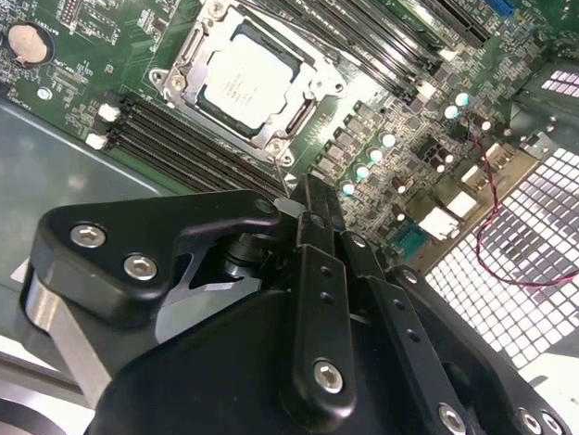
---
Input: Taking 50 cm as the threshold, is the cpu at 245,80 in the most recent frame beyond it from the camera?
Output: No
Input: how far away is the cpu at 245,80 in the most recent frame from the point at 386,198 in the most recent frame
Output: 12.8 cm
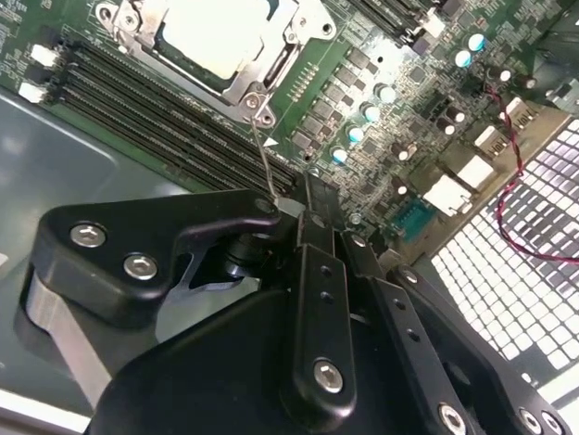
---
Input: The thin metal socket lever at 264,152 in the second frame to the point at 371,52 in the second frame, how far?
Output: 7.9 cm
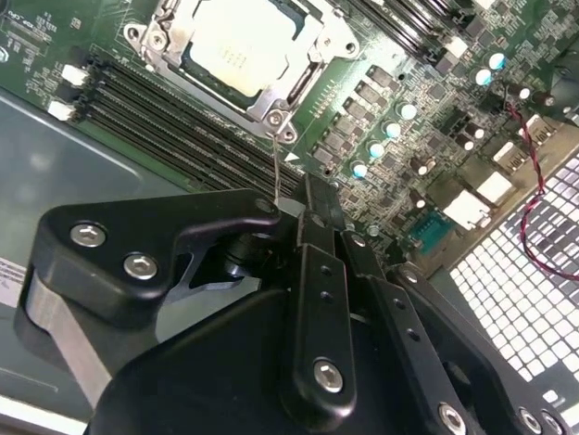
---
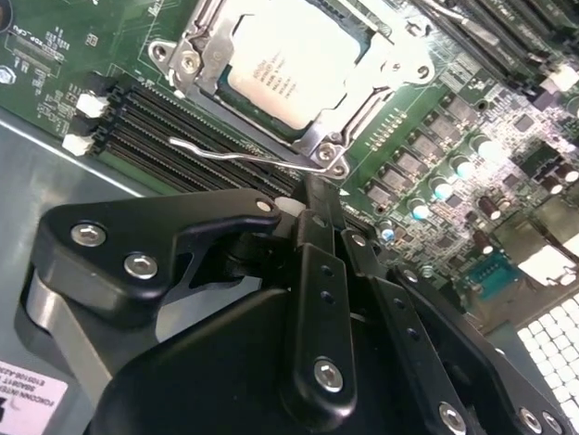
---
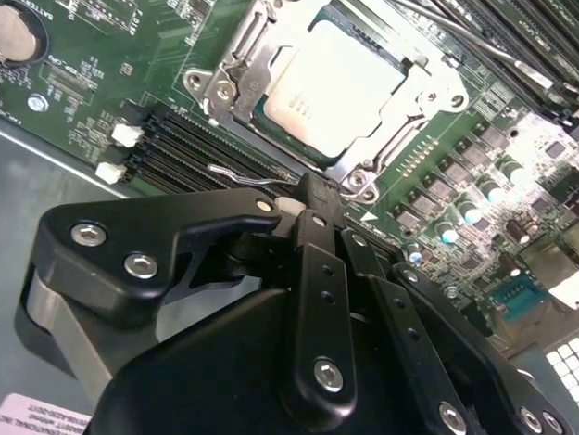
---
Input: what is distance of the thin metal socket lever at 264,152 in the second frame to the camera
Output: 21.6 cm
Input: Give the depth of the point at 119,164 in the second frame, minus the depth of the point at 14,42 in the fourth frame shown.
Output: 5.8 cm
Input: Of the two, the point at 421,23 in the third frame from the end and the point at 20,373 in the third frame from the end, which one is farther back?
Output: The point at 421,23 in the third frame from the end
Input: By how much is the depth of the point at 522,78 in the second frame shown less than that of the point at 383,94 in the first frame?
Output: 3.4 cm
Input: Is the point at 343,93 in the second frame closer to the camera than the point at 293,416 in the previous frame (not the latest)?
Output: No
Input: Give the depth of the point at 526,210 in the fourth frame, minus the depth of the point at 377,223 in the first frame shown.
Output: -8.5 cm
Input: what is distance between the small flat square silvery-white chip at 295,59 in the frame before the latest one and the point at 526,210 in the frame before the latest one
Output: 14.2 cm
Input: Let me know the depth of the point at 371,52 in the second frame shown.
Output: 19.2 cm
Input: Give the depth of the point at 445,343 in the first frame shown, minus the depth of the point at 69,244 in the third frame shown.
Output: 3.1 cm
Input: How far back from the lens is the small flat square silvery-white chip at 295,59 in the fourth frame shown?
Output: 14.5 cm
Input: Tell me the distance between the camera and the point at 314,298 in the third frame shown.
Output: 8.1 cm
